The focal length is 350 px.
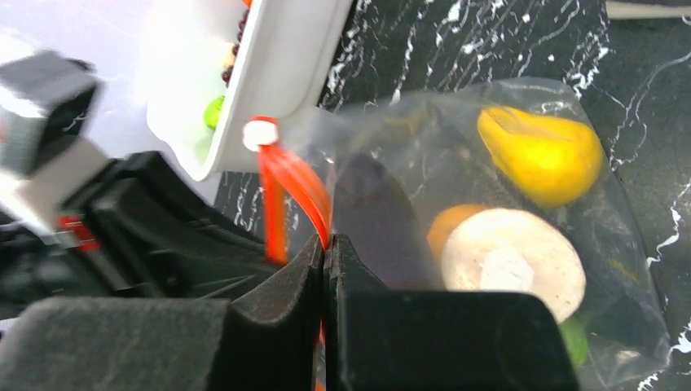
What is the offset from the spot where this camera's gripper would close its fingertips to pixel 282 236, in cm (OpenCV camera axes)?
(-2.9, 0.5, 5.7)

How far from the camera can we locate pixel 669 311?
234mm

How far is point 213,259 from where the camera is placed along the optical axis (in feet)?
0.629

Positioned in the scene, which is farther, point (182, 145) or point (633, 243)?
point (182, 145)

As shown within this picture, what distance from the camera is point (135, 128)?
650 mm

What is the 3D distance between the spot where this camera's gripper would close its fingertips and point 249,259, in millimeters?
73

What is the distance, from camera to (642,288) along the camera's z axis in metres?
0.245

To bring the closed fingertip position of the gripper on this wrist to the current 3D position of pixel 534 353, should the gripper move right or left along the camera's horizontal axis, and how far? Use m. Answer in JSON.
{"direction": "right", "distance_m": 0.024}

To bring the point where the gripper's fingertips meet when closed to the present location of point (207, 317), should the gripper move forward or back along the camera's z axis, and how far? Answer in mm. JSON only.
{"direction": "back", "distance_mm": 113}

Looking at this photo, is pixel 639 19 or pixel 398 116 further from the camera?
pixel 398 116

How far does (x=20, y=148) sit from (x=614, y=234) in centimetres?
35.5

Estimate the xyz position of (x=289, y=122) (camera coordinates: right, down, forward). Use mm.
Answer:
(-78, -106, 490)

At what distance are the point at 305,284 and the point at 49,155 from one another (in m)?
0.151

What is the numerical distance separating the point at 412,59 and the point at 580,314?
0.994ft

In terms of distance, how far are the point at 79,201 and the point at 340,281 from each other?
0.462ft

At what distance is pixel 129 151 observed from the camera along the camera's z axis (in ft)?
2.164

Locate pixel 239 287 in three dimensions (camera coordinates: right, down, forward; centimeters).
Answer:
(-6.2, 5.2, 20.7)

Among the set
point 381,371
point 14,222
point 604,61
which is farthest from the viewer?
point 604,61

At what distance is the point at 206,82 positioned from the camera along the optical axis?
25.77 inches

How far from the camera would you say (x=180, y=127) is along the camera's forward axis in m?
0.621

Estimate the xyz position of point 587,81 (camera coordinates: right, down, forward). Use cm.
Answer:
(19.3, -9.4, 27.9)

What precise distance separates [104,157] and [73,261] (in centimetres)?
5.7

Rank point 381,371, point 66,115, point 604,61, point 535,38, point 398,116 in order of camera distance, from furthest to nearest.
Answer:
point 398,116 → point 535,38 → point 604,61 → point 66,115 → point 381,371

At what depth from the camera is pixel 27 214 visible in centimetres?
15.8

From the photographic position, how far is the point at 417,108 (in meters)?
0.378

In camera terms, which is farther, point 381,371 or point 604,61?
point 604,61

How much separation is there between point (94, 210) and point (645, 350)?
346 millimetres
